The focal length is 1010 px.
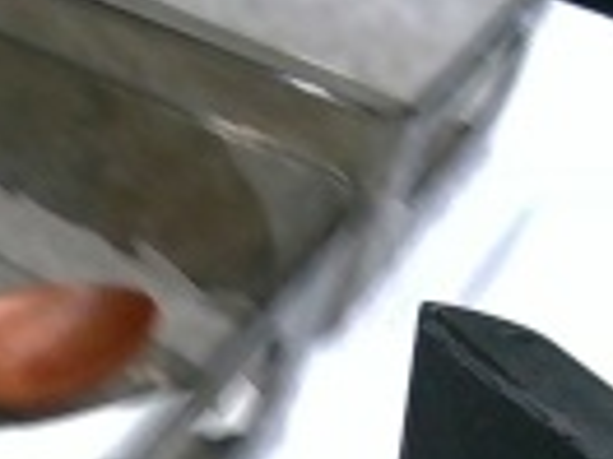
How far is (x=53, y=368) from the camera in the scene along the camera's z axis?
24.9cm

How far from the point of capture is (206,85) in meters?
0.271

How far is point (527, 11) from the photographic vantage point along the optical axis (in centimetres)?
33.6

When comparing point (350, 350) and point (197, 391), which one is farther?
point (350, 350)

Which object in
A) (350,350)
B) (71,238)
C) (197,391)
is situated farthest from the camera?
(350,350)

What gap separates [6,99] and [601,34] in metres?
0.325

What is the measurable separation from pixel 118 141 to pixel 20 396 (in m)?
0.069

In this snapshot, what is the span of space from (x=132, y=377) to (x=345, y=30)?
0.689 ft

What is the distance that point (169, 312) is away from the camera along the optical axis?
0.275 metres

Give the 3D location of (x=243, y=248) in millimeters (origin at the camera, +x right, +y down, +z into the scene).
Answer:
(-16, 5, 254)

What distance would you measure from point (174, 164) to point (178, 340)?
0.175ft

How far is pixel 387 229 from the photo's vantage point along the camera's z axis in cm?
30.3

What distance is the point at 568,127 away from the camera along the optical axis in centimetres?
43.3

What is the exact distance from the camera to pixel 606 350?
33.0 centimetres

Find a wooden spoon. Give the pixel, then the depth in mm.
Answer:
(2, 350), 250 mm

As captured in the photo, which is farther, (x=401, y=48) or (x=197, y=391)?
(x=401, y=48)

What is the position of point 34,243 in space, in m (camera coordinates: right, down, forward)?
(-0.079, 0.004, 0.288)

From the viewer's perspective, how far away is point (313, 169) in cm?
23.5
